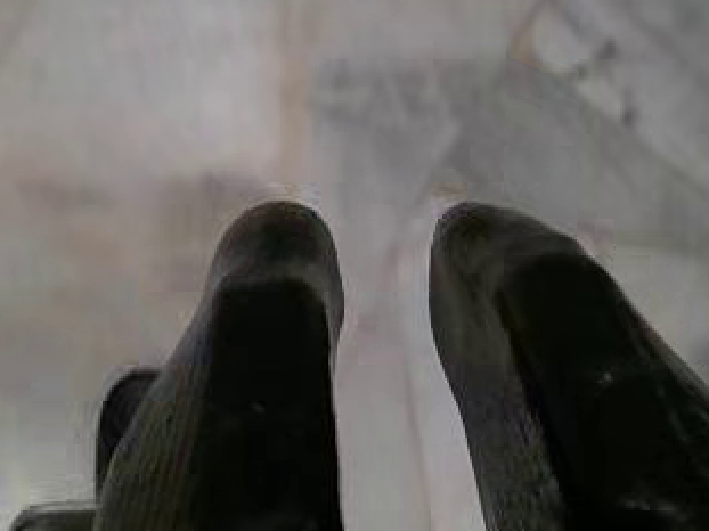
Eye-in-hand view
How far is the point at x=251, y=62 from me, looking through this camera?
Options: 50.0 in | 95.5 in | 26.1 in
26.1 in
Compute the depth of the point at x=7, y=500 in camera coordinates.
Options: 41.3 in | 25.3 in | 67.6 in
25.3 in
What's the distance to the point at x=614, y=142 from the camera position?
Options: 27.3 in | 50.3 in
27.3 in
please estimate depth for the point at x=110, y=363
Options: 9.2 in | 42.5 in | 15.4 in | 25.6 in
25.6 in
